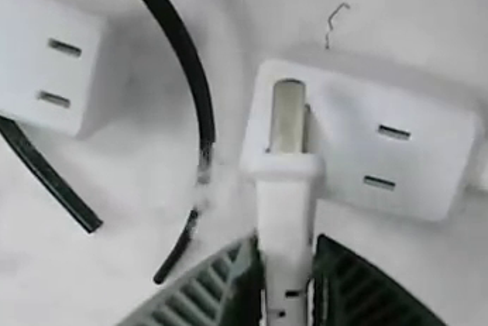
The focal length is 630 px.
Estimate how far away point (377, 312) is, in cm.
10.4
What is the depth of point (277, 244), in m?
0.12
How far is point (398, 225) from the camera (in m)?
0.16
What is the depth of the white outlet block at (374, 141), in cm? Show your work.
Actual span ≈ 3.4 cm
Edges: (359, 206), (393, 65)
Span in the image = √((393 - 359)² + (206 - 65)²) = 145 px
Depth = focal length × actual span / span in the image = 630 × 3.4 / 145 = 14.8 cm
